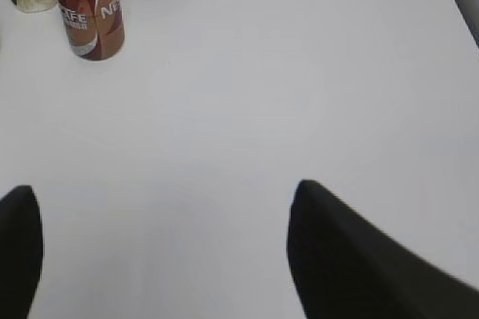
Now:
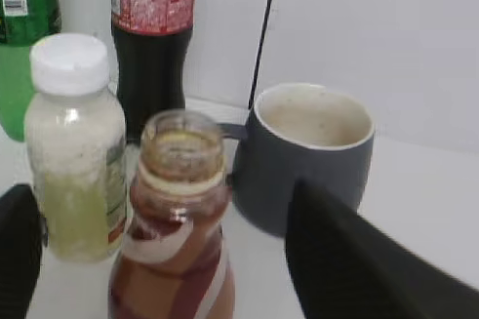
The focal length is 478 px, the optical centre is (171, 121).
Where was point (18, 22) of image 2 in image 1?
out of view
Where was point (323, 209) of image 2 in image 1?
on the gripper
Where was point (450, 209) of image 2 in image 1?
out of view
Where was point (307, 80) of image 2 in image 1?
out of view
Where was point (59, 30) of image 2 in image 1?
out of view
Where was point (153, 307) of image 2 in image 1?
out of view
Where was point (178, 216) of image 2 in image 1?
out of view
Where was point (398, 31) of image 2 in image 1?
out of view
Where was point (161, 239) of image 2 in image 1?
out of view
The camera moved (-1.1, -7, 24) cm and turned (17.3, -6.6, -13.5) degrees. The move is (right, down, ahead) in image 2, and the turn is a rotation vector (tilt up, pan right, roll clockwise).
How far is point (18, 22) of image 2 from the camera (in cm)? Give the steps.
Match in image 1: out of view, so can't triangulate
Estimated depth ≈ 33.7 cm
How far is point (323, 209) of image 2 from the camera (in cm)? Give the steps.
Match in image 1: it moves with the camera, so can't triangulate
Estimated depth ≈ 10.0 cm
